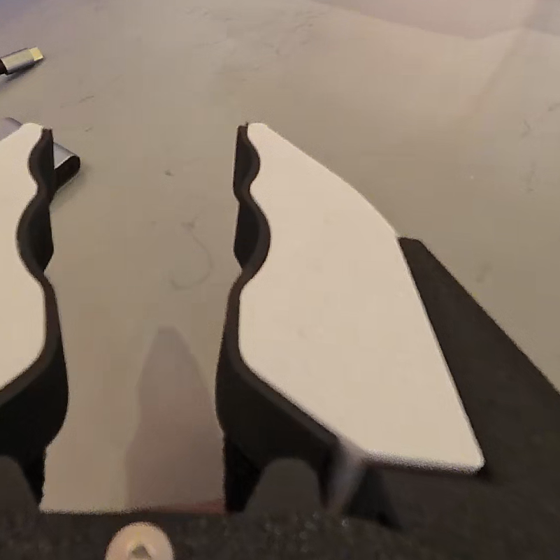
Relative to the camera, point <272, 359> sits at a depth of 3.0 in.
Between point <515, 113> and point <155, 520>, the one closer to the camera is point <155, 520>.
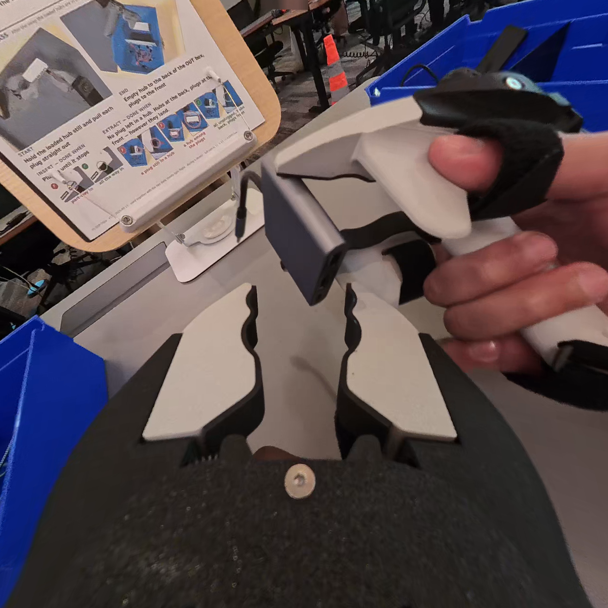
Relative to the camera, point <275, 83> sits at a depth of 163.5 in.
Between the pale grey table at pixel <296, 345> and the orange cone at pixel <334, 66>, the one closer to the camera is the pale grey table.
